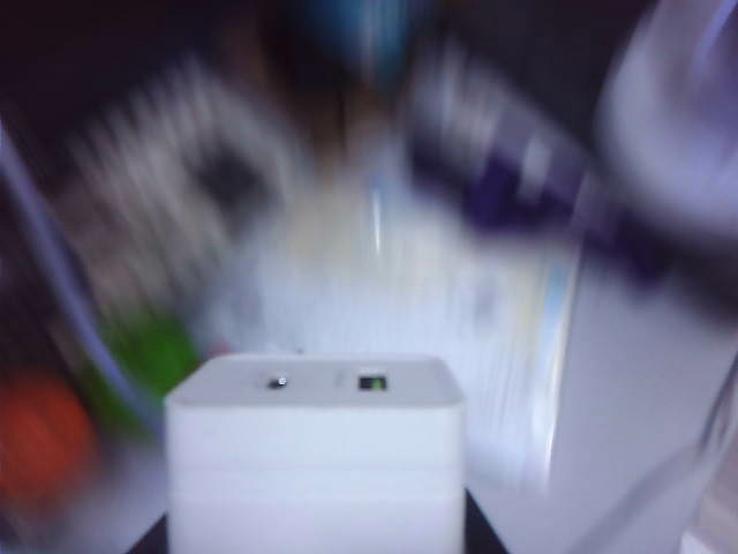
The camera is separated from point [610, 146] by 46.0 centimeters.
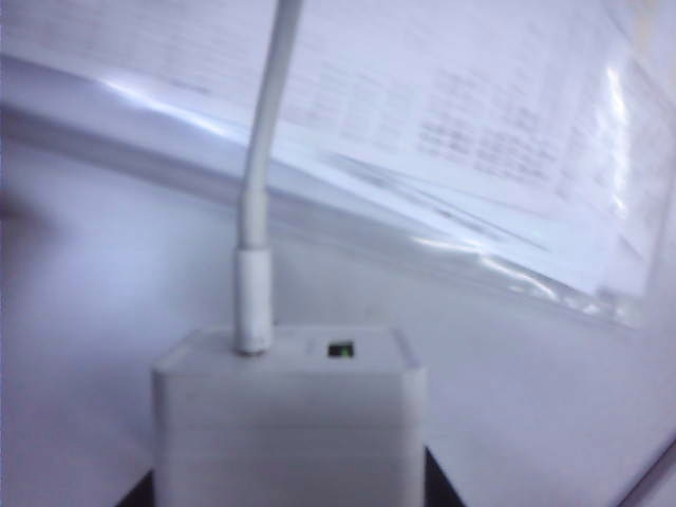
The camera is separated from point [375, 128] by 14.5 centimeters.
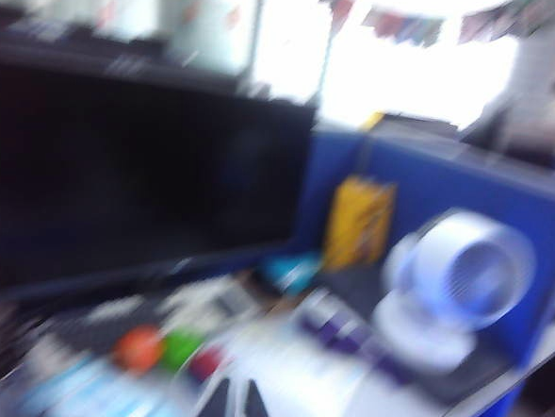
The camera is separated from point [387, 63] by 341.5 centimeters.
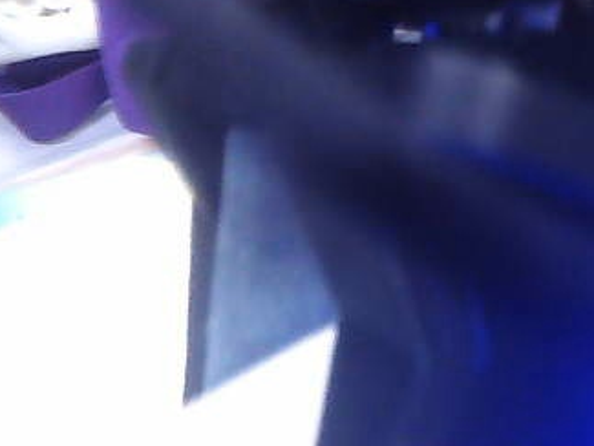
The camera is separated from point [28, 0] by 40.7 centimeters.
